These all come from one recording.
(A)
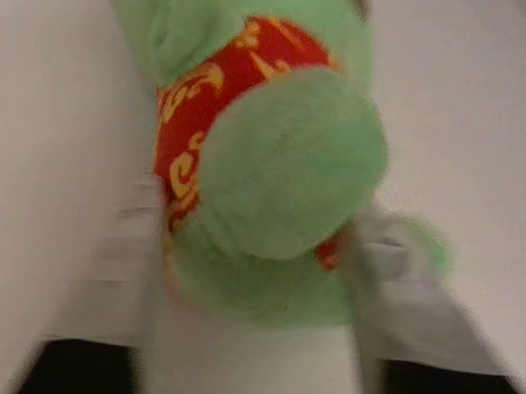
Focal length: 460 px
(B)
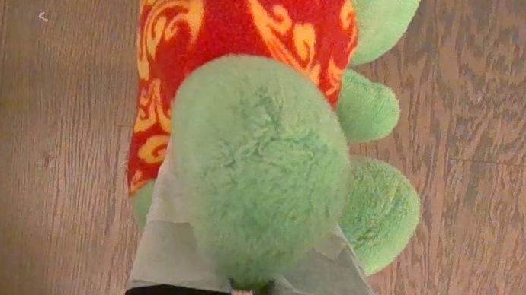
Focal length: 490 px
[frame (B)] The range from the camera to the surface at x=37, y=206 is 21 inches.
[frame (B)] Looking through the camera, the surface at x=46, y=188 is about 21 inches away.
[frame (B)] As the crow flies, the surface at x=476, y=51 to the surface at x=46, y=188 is 21 inches.
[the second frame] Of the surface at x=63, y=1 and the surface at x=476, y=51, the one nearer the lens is the surface at x=63, y=1.
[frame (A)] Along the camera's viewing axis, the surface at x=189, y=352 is 6 inches out.
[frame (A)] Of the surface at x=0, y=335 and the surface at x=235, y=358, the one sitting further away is the surface at x=235, y=358.
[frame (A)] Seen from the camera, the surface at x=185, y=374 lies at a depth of 6 inches.
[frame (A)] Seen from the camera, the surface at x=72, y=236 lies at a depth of 7 inches.
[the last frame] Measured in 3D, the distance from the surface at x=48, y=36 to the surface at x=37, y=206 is 8 inches.
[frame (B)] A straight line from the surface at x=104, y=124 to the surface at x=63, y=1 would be 6 inches long.
